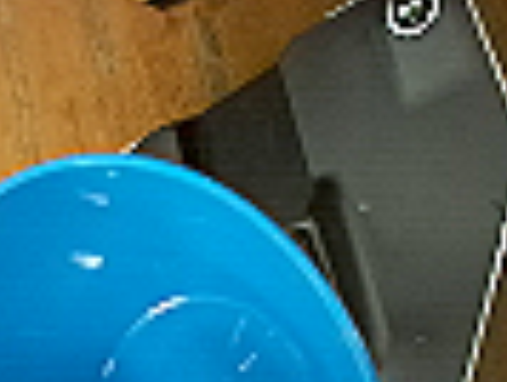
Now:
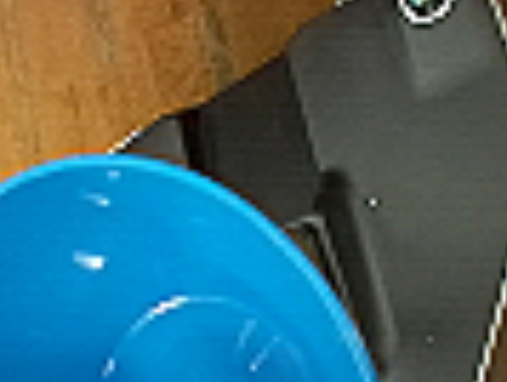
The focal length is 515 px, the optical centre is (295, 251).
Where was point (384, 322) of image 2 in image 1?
[377, 324]
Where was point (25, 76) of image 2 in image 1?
[25, 90]
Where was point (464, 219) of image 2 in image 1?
[450, 223]
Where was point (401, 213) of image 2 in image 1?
[391, 218]
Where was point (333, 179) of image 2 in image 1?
[325, 186]
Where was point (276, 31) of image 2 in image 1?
[270, 43]
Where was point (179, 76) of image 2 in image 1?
[174, 89]
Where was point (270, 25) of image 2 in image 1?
[264, 38]
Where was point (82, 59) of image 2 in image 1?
[81, 73]
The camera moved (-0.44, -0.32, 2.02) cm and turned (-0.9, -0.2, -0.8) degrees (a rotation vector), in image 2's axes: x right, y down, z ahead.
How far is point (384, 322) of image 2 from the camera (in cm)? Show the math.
Same point in image 1: (377, 324)
Lens distortion: small
With the camera's turn undone = (377, 324) rotated by (0.9, 0.2, 0.8) degrees = (378, 317)
Parallax in x = 378 - 384 = -6 px, too small to triangulate
Depth by eye: about 52.3 cm
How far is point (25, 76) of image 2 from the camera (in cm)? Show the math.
Same point in image 1: (25, 90)
Lens distortion: small
With the camera's turn undone = (25, 90) rotated by (0.9, 0.2, 0.8) degrees = (28, 78)
Parallax in x = 28 - 25 = 3 px, too small to triangulate
Depth by eye: about 128.4 cm
